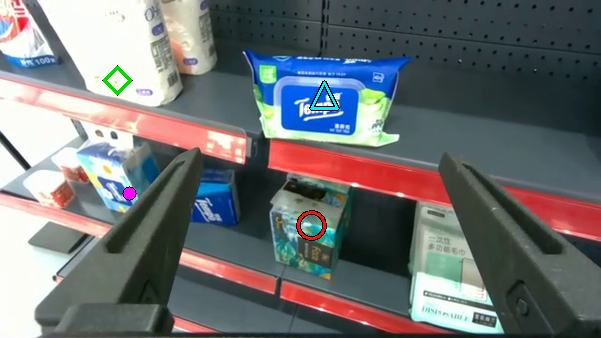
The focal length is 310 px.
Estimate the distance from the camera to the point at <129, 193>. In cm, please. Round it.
roughly 75 cm
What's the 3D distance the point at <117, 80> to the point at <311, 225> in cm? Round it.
roughly 39 cm
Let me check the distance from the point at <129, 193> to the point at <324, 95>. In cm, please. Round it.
roughly 60 cm
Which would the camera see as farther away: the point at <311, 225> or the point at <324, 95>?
the point at <311, 225>
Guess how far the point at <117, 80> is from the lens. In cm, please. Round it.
roughly 46 cm
